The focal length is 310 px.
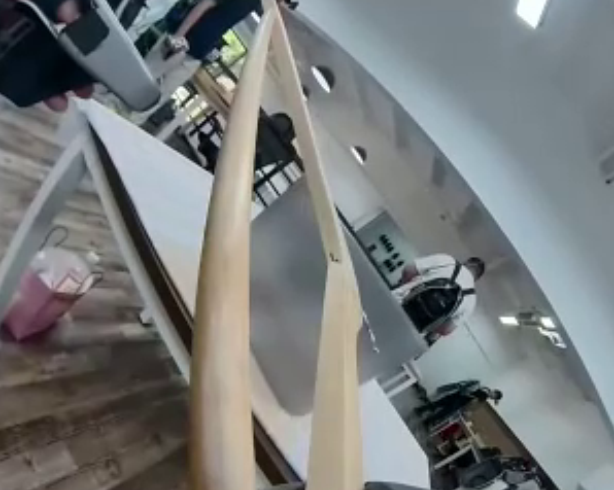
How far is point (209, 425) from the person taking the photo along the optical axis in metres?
0.07

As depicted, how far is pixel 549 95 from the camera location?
2755 millimetres

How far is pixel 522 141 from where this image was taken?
9.274ft

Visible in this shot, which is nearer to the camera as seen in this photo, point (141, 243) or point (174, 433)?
point (141, 243)

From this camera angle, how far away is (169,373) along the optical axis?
1339mm

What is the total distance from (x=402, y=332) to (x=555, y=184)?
3327 mm

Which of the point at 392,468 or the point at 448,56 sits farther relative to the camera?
the point at 448,56

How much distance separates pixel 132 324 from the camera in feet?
4.51

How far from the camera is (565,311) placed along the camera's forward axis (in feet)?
7.78

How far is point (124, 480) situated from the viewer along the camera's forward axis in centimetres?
77.7

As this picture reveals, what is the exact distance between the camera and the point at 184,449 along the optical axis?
3.503ft

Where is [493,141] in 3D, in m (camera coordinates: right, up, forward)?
(1.862, 1.159, 2.932)

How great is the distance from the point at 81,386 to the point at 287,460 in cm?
98.8

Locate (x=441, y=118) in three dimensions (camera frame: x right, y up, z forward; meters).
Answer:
(1.376, 1.397, 3.151)

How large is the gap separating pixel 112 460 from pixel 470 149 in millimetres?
3620

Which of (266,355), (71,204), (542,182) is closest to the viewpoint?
(266,355)

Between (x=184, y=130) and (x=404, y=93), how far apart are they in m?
2.89

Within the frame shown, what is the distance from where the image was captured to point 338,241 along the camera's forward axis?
175 millimetres

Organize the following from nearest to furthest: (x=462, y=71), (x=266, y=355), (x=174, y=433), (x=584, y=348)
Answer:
(x=266, y=355), (x=174, y=433), (x=584, y=348), (x=462, y=71)

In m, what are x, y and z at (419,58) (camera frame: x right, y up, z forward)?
(1.208, 2.200, 3.368)

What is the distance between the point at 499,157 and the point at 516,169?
208mm

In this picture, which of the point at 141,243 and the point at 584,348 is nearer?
the point at 141,243

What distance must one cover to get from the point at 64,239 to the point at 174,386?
897mm
